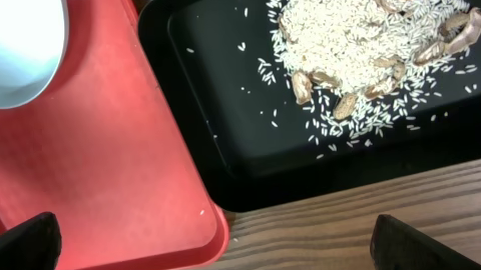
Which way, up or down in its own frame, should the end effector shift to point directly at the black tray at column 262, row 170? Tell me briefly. It's down in the gripper's frame.
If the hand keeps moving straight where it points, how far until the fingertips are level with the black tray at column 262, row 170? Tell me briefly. Something like 17.9 centimetres.
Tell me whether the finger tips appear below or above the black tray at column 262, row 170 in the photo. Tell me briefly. In the photo, the finger tips are below the black tray at column 262, row 170.
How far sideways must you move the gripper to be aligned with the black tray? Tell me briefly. About 4.2 centimetres right.
